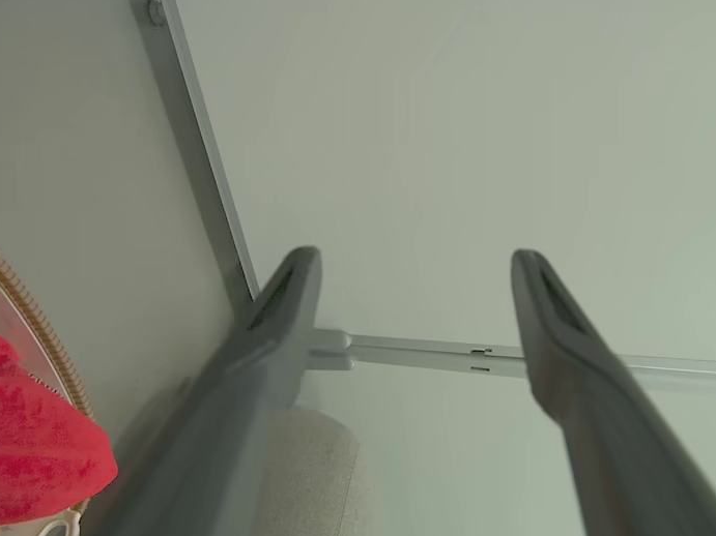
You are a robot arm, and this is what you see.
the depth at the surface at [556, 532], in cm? Around 124.4 cm.
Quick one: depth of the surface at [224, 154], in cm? The depth is 78.1 cm.
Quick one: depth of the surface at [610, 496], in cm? It's roughly 6.4 cm from the lens.
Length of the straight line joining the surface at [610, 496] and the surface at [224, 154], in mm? approx 780 mm
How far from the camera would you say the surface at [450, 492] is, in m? Approximately 1.241 m.
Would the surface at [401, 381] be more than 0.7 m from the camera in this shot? yes
